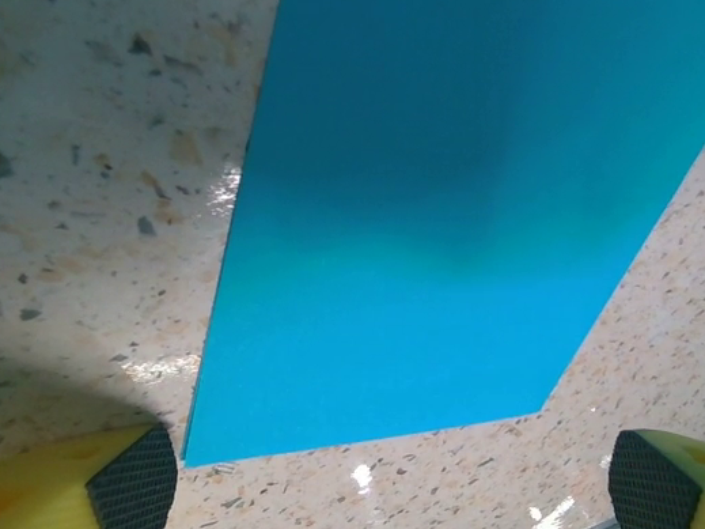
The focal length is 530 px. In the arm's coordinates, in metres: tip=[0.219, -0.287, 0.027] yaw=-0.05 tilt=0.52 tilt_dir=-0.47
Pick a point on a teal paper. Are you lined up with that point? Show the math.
Teal paper: pixel (491, 104)
Where the gripper would land: (349, 377)
Gap right in the picture ≈ 0.026 m
Gap up in the picture ≈ 0.051 m
Picture right, in the arm's axes = (cos(yaw), sin(yaw)) = (cos(-0.05), sin(-0.05)) = (0.999, -0.050)
Picture up, in the arm's axes = (-sin(yaw), cos(yaw)) = (0.050, 0.999)
Move = gap right · picture right + gap up · picture up = 0.026 · (0.999, -0.050) + 0.051 · (0.050, 0.999) = (0.029, 0.050) m
Target = tip + move = (0.219, -0.287) + (0.029, 0.050) = (0.248, -0.237) m
Length of the move = √(0.029² + 0.050²) = 0.058 m
Lined up (within 0.02 m)? 0.058 ≥ 0.02, so no
